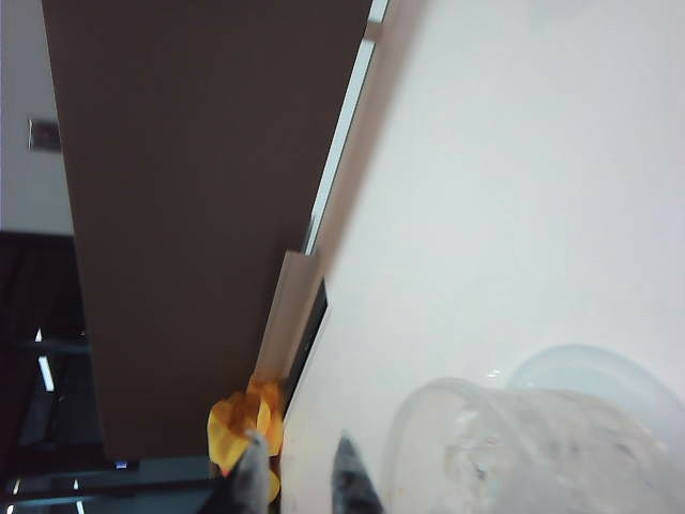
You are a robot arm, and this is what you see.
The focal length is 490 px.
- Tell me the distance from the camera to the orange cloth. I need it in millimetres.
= 944
